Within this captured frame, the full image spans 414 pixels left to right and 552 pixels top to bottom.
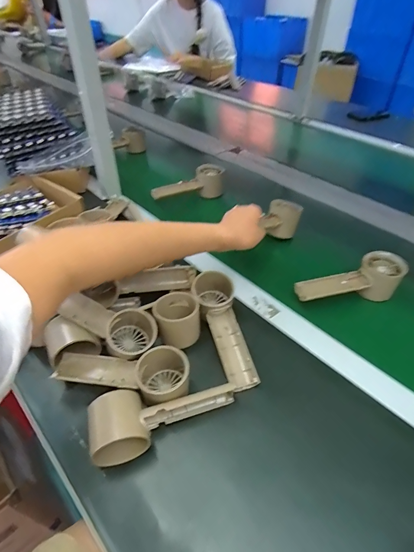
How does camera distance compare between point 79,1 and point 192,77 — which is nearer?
point 79,1

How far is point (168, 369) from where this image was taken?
1.334 ft

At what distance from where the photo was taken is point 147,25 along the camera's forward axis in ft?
5.873

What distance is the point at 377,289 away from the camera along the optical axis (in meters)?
0.484

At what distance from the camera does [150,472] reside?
1.113 feet

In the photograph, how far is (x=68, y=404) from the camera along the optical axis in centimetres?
38.2

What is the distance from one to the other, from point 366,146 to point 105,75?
1.289m

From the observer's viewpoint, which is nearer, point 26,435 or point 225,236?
point 225,236

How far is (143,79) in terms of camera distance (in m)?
1.329

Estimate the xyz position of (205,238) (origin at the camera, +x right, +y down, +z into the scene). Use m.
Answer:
(-0.002, -0.046, 0.403)

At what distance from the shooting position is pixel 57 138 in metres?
0.657

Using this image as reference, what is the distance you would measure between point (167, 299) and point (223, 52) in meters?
1.816

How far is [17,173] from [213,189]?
395mm

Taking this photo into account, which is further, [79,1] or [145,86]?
[145,86]

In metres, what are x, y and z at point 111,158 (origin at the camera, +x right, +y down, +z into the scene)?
(-0.198, -0.244, 0.672)

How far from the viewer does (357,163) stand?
1.102 metres

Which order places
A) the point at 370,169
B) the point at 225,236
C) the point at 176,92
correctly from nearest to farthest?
the point at 225,236
the point at 370,169
the point at 176,92

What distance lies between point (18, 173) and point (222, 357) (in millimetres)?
554

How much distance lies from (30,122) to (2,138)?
0.198ft

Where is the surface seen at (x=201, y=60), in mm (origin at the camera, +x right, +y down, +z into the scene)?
(-28, -1044, 1575)

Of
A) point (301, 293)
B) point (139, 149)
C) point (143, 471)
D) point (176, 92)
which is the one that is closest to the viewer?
point (143, 471)

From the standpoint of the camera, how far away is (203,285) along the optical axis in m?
0.444

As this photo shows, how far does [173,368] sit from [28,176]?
513mm
